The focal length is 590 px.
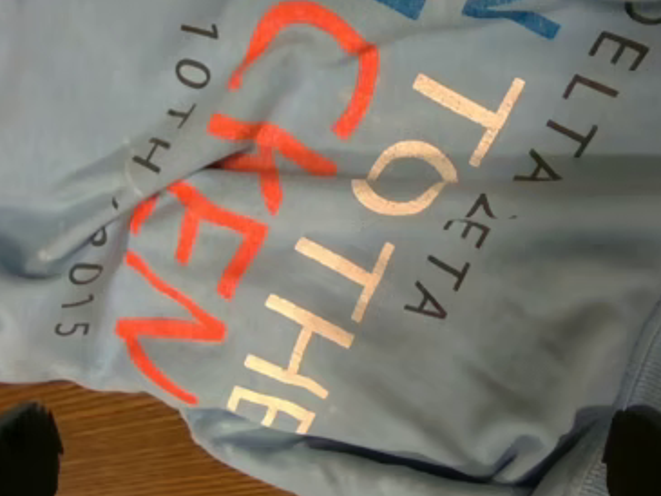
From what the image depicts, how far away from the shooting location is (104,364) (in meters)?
0.262

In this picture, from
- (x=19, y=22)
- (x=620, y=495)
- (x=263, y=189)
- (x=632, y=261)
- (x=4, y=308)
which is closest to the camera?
(x=620, y=495)

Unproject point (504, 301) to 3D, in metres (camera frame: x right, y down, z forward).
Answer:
(0.060, 0.018, 0.203)

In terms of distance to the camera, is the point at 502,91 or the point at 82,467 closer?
the point at 502,91

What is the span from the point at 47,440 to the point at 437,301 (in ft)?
0.470

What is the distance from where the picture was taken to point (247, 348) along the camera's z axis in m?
0.242

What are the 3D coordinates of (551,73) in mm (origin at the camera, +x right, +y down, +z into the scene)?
(70, -55, 182)

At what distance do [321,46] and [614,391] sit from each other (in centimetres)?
15.4

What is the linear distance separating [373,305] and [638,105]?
0.110 metres

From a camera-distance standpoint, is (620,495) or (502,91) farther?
(502,91)

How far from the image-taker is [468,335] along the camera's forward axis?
0.210 meters

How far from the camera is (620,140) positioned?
0.180m

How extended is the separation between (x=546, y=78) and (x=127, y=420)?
227 millimetres

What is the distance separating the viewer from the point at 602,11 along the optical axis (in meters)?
0.173

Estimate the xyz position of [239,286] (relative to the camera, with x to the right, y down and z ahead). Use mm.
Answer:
(-36, 15, 236)

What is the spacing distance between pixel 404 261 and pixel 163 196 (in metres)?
0.102

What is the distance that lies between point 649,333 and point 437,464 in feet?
0.296

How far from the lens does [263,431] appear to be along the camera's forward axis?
0.820 ft

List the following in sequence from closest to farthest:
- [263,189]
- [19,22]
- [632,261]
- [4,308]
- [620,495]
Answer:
1. [620,495]
2. [632,261]
3. [263,189]
4. [19,22]
5. [4,308]

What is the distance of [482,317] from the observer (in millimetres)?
207

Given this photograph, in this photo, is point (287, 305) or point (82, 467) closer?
point (287, 305)

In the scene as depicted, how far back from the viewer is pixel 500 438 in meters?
0.214

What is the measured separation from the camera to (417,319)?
21.5cm
